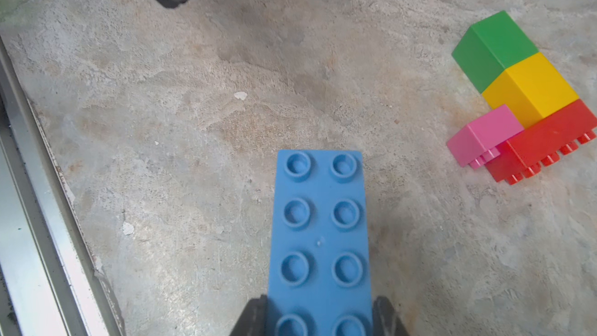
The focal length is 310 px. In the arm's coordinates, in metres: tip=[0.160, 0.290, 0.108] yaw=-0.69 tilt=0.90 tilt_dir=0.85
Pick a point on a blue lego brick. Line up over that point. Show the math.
Blue lego brick: pixel (318, 326)
Going straight down, the gripper lands at: (318, 310)
Gap right in the picture: about 0.000 m
Gap up in the picture: about -0.004 m
Picture right, in the arm's axes = (cos(yaw), sin(yaw)) = (cos(-0.69), sin(-0.69)) = (0.771, -0.637)
Picture up, in the arm's axes = (-sin(yaw), cos(yaw)) = (0.637, 0.771)
Move = gap right * picture right + gap up * picture up = 0.000 * (0.771, -0.637) + (-0.004) * (0.637, 0.771) = (-0.003, -0.003) m
New position = tip + move = (0.160, 0.290) + (-0.003, -0.003) = (0.157, 0.287) m
Distance to move = sqrt((-0.003)^2 + (-0.003)^2) = 0.004 m
Lined up to begin with (within 0.02 m)? 0.004 < 0.02, so yes
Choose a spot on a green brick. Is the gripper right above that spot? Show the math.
Green brick: pixel (494, 47)
Going straight down, the gripper lands at: (318, 310)
Gap right in the picture: about 0.126 m
Gap up in the picture: about 0.149 m
Picture right, in the arm's axes = (cos(yaw), sin(yaw)) = (cos(-0.69), sin(-0.69)) = (0.771, -0.637)
Picture up, in the arm's axes = (-sin(yaw), cos(yaw)) = (0.637, 0.771)
Move = gap right * picture right + gap up * picture up = 0.126 * (0.771, -0.637) + 0.149 * (0.637, 0.771) = (0.192, 0.035) m
New position = tip + move = (0.160, 0.290) + (0.192, 0.035) = (0.352, 0.325) m
Distance to move = sqrt(0.192^2 + 0.035^2) = 0.195 m
Lined up (within 0.02 m)? 0.195 >= 0.02, so no
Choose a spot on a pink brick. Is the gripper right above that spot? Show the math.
Pink brick: pixel (472, 145)
Going straight down, the gripper lands at: (318, 310)
Gap right in the picture: about 0.101 m
Gap up in the picture: about 0.083 m
Picture right, in the arm's axes = (cos(yaw), sin(yaw)) = (cos(-0.69), sin(-0.69)) = (0.771, -0.637)
Picture up, in the arm's axes = (-sin(yaw), cos(yaw)) = (0.637, 0.771)
Move = gap right * picture right + gap up * picture up = 0.101 * (0.771, -0.637) + 0.083 * (0.637, 0.771) = (0.131, 0.000) m
New position = tip + move = (0.160, 0.290) + (0.131, 0.000) = (0.291, 0.290) m
Distance to move = sqrt(0.131^2 + 0.000^2) = 0.131 m
Lined up (within 0.02 m)? 0.131 >= 0.02, so no
